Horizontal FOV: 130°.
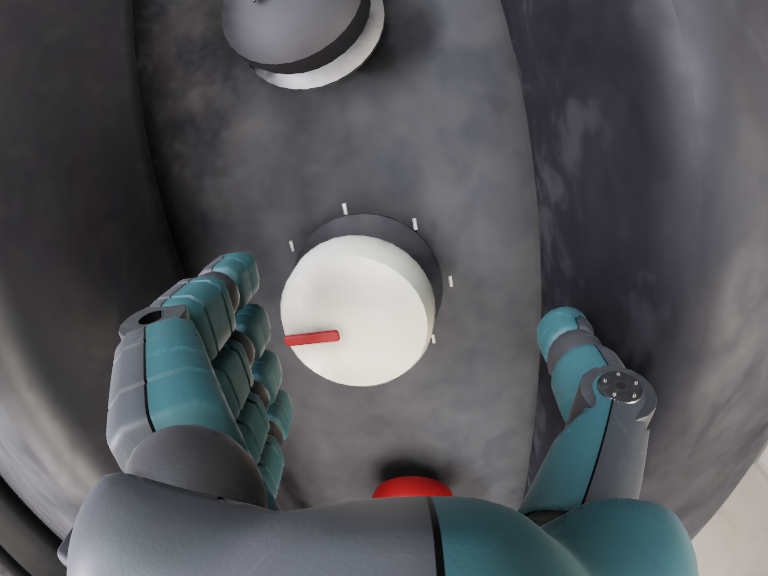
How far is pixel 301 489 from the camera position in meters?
0.408

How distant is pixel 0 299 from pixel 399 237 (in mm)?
269

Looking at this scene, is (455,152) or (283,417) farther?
(455,152)

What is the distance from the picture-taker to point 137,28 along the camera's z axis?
19.8cm

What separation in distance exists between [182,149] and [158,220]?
0.221ft

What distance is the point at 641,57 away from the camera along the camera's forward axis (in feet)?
0.233

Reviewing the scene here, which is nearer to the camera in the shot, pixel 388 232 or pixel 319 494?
pixel 388 232

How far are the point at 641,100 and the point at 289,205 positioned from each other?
243 mm

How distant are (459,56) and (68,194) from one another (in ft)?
0.939

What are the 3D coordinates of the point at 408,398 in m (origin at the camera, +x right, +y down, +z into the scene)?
(0.024, 0.109, 0.322)

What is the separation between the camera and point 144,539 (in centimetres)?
2.4

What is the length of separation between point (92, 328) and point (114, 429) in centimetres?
18.0

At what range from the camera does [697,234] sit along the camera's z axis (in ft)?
0.253

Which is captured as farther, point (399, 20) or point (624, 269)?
point (399, 20)

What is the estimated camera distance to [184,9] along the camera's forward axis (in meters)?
0.193

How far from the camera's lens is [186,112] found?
233 millimetres

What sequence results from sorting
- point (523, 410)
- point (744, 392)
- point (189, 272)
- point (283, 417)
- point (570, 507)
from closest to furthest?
point (570, 507), point (744, 392), point (283, 417), point (189, 272), point (523, 410)

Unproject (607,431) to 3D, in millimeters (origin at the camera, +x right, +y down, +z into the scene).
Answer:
(67, 43, 79)

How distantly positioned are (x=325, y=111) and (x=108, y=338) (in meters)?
0.225

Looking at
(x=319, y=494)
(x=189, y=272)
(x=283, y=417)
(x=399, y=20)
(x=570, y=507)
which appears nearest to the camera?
(x=570, y=507)

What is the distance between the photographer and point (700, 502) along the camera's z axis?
12.3 cm

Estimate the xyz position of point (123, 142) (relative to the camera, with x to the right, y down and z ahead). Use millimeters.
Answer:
(-203, -113, 192)

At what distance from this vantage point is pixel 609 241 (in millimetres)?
129
